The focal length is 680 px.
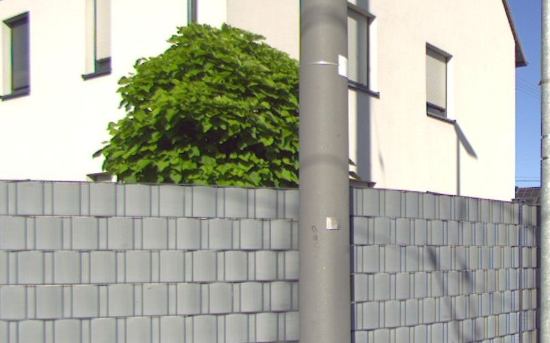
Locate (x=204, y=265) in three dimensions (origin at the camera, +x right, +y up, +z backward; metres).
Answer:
(-0.44, -0.58, -4.45)

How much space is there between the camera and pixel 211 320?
4.45 m

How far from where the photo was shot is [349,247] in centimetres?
480

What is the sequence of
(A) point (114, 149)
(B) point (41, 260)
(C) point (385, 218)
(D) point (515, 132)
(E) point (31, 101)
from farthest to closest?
(D) point (515, 132) → (E) point (31, 101) → (A) point (114, 149) → (C) point (385, 218) → (B) point (41, 260)

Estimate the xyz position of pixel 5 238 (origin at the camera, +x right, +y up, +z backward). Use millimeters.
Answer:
(-1560, -399, -4384)

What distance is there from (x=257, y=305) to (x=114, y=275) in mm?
898

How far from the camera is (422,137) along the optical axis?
44.1 feet

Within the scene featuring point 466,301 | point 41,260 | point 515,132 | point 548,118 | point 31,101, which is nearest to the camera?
point 41,260

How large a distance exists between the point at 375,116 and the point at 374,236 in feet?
24.9

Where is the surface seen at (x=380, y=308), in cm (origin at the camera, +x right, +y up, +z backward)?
(77, -96, -486)

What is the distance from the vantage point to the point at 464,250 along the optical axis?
5411 mm

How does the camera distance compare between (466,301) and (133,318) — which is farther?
(466,301)

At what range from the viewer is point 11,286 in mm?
4357

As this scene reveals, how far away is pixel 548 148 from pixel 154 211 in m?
3.79

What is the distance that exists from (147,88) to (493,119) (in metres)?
11.3

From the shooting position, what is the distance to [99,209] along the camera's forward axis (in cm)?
441

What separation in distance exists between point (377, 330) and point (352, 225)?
1.04 metres

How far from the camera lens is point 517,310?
5.95 m

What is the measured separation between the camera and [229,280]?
4503mm

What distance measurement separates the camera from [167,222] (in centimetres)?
446

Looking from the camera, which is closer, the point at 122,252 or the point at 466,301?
the point at 122,252

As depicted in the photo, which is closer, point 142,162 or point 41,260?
point 41,260

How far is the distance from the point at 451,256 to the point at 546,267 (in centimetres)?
141
